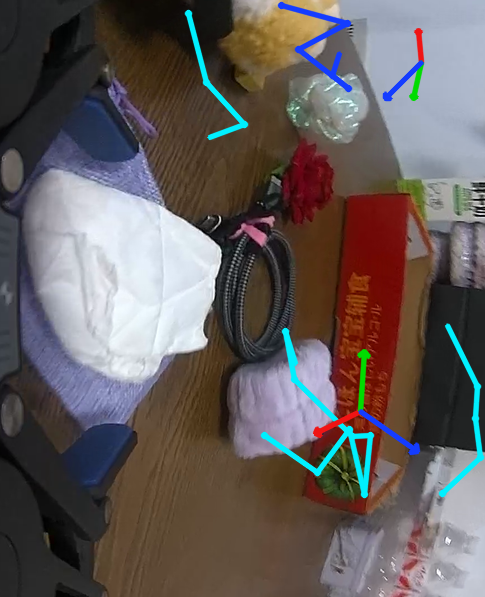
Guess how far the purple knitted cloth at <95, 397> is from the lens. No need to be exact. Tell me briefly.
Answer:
16 centimetres.
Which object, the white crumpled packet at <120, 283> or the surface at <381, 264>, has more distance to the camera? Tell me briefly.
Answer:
I'd go with the surface at <381, 264>.
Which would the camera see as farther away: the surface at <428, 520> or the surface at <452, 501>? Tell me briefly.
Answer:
I think the surface at <452, 501>.
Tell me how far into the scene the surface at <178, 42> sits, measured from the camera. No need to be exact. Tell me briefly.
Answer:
Roughly 20 centimetres from the viewpoint.
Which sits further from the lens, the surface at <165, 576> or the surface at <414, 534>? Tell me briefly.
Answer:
The surface at <414, 534>, by depth.
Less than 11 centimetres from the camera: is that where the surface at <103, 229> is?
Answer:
no
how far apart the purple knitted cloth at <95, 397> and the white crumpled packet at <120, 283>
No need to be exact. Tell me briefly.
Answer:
Straight line: 5 centimetres.
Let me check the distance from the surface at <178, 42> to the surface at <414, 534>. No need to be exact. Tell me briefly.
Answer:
Roughly 68 centimetres.
